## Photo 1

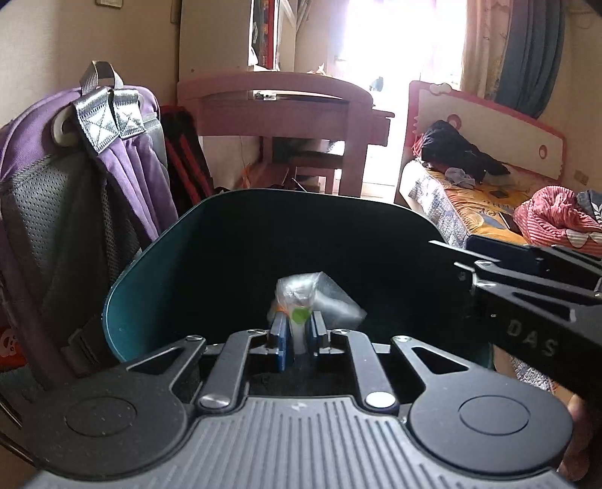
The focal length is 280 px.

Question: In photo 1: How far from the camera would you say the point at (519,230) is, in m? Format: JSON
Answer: {"result_m": 0.876}

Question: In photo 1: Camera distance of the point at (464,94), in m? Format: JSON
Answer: {"result_m": 1.432}

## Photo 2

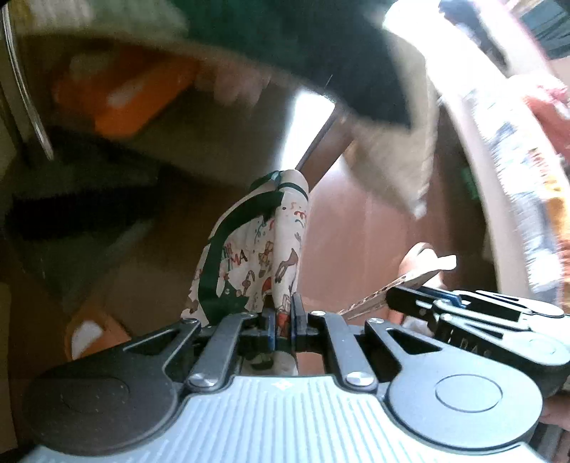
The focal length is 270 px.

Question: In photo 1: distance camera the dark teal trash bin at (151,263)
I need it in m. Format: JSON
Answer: {"result_m": 0.181}

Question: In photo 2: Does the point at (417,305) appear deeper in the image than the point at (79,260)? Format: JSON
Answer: {"result": false}

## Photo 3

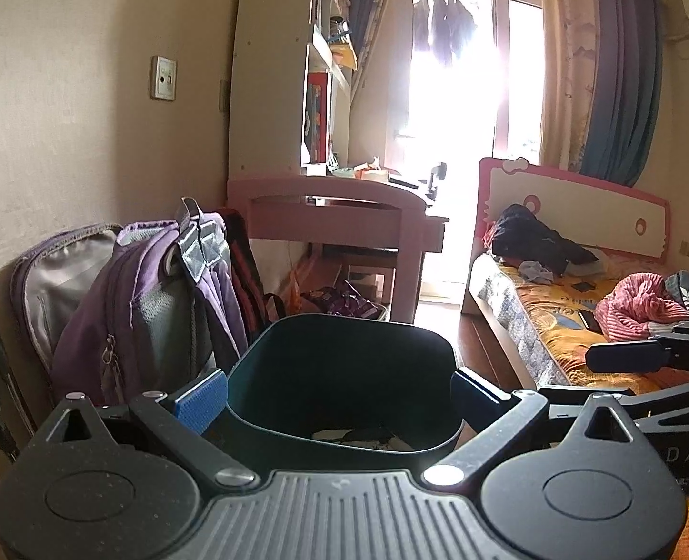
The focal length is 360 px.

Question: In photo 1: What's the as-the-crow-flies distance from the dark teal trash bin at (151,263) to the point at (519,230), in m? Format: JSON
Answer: {"result_m": 1.225}

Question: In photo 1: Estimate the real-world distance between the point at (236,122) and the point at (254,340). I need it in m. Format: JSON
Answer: {"result_m": 0.681}

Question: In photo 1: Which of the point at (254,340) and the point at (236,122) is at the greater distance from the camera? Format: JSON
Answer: {"result": "point at (236,122)"}

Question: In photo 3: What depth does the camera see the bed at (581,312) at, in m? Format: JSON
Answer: {"result_m": 1.152}

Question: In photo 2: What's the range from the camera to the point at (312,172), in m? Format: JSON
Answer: {"result_m": 0.342}

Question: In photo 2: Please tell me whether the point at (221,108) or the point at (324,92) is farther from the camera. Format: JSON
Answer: {"result": "point at (221,108)"}

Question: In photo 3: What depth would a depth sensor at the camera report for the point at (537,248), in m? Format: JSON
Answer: {"result_m": 1.565}

